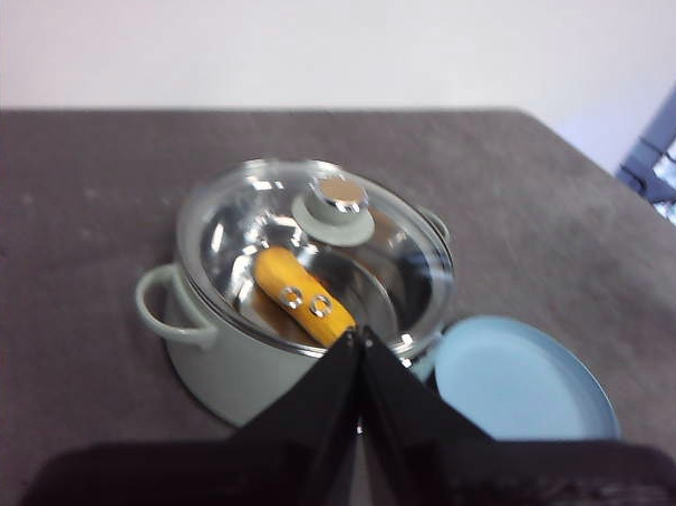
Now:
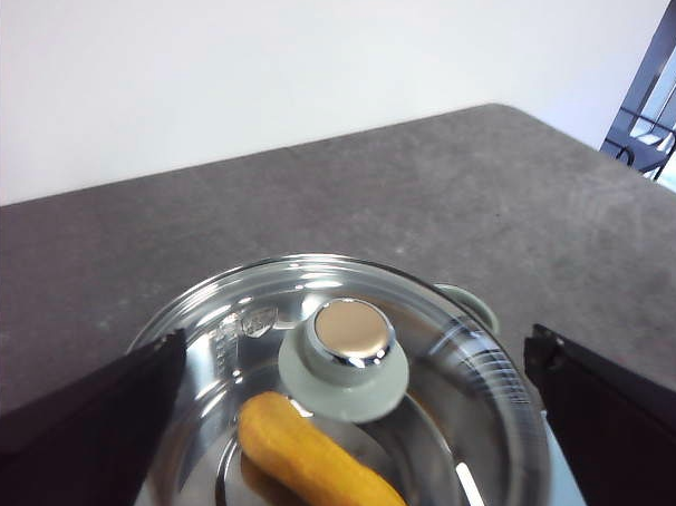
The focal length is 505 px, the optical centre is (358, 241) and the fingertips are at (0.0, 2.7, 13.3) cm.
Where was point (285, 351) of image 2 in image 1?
[297, 204]
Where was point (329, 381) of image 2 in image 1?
[321, 220]
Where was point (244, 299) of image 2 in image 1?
[276, 181]
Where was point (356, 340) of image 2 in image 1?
[342, 196]
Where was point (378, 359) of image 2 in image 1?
[354, 211]
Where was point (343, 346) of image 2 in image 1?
[334, 196]
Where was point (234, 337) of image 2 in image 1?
[265, 213]
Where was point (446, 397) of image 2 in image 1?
[396, 277]
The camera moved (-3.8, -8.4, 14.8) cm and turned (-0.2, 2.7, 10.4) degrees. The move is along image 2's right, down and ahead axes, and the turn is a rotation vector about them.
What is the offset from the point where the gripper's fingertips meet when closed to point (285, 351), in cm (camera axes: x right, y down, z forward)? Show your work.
Match in image 1: (297, 204)
Lens distortion: small
Corrected for the turn = (297, 204) rotated by (0.2, -2.7, -10.4) degrees = (267, 216)
Parallax in y = 216 - 351 = -135 px
Pixels from centre = 216 - 241 = -25 px
Depth = (focal length × move down - pixels from centre × move ahead) / parallax = (505 × (-8.4) - (-25) × 14.8) / (-135) = (-4242 - (-370)) / (-135) = -3872 / (-135) = 28.7 cm
Right of the camera = (x - centre x) × depth / focal length = (285 - 358) × 28.7 / 505 = -4.1 cm
Down from the camera = (y - centre y) × depth / focal length = (351 - 241) × 28.7 / 505 = 6.3 cm
Offset = (right, down, depth) - fingertips = (-4.1, 6.3, 28.7) - (0.0, 2.7, 13.3) = (-4.1, 3.6, 15.4) cm
Is that point where the fingertips would close? no
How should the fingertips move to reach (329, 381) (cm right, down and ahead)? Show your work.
Match in image 1: (321, 220)
Lens distortion: small
Corrected for the turn = (321, 220) rotated by (0.2, -2.7, -10.4) degrees = (294, 227)
Parallax in y = 227 - 381 = -154 px
Pixels from centre = 227 - 241 = -14 px
Depth = (focal length × move down - pixels from centre × move ahead) / parallax = (505 × (-8.4) - (-14) × 14.8) / (-154) = (-4242 - (-207.2)) / (-154) = -4034.8 / (-154) = 26.2 cm
Right of the camera = (x - centre x) × depth / focal length = (329 - 358) × 26.2 / 505 = -1.5 cm
Down from the camera = (y - centre y) × depth / focal length = (381 - 241) × 26.2 / 505 = 7.3 cm
Offset = (right, down, depth) - fingertips = (-1.5, 7.3, 26.2) - (0.0, 2.7, 13.3) = (-1.5, 4.6, 12.9) cm
Is that point where the fingertips would close? no
